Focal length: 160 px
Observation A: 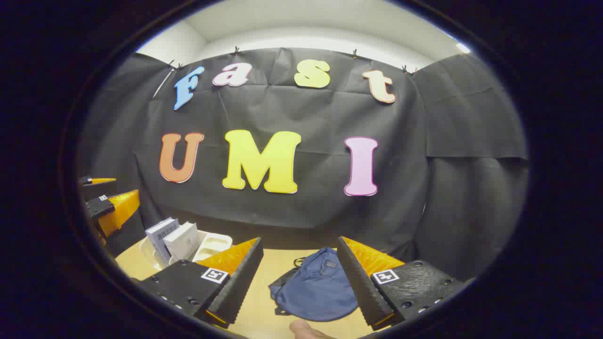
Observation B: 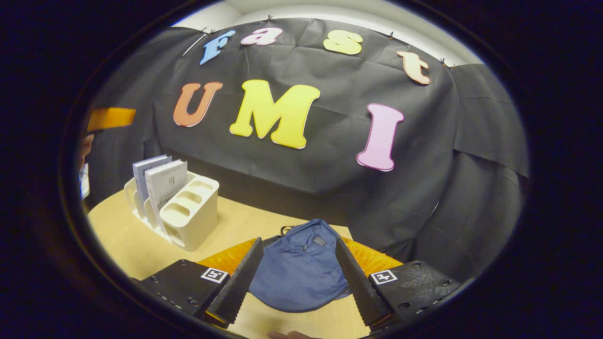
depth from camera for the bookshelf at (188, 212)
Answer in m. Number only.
0.343
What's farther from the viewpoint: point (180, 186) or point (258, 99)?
point (258, 99)
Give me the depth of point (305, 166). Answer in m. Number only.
0.623
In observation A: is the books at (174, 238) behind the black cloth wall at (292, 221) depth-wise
No.
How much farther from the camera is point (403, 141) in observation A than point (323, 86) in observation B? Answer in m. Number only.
0.155
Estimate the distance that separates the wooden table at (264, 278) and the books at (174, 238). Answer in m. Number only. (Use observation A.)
0.389
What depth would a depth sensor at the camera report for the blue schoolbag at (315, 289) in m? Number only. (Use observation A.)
0.416
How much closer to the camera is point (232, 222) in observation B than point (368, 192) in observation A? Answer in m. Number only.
0.110
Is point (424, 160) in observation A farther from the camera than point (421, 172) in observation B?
Yes.
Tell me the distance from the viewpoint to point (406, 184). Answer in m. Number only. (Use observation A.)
0.702
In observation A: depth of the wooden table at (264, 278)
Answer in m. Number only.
0.501
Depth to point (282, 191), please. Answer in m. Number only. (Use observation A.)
0.673
